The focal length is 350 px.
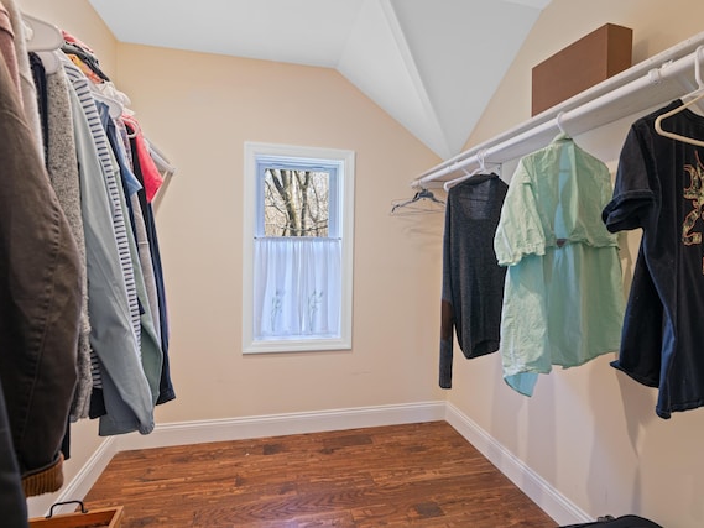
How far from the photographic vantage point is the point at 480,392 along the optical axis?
2270 mm

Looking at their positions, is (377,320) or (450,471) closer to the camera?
(450,471)

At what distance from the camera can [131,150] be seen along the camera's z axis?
115 cm

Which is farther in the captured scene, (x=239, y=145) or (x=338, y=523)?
(x=239, y=145)

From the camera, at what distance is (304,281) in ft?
8.17

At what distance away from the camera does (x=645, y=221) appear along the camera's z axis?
37.8 inches

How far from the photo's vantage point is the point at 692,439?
3.86 feet

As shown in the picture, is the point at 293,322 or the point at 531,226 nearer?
the point at 531,226

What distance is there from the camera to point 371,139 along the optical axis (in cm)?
245

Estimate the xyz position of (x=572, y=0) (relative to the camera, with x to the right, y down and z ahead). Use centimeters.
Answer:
(96, -116, 159)

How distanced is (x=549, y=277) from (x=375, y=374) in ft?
5.05

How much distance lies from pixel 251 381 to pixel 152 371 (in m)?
1.48

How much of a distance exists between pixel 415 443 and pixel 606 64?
7.08ft

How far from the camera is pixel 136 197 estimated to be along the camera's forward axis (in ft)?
3.24

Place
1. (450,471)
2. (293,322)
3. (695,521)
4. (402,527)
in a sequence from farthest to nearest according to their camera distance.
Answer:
(293,322), (450,471), (402,527), (695,521)

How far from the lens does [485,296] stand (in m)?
1.61

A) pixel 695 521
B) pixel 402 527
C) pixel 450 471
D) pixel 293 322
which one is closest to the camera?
pixel 695 521

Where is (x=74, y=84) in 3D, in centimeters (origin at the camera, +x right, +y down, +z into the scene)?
(-64, -41, 80)

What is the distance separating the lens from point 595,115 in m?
1.26

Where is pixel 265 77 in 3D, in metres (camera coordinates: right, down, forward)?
(-0.56, -1.20, 2.27)

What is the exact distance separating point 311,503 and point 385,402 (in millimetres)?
949

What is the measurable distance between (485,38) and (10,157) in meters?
2.06

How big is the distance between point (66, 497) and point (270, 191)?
1935mm
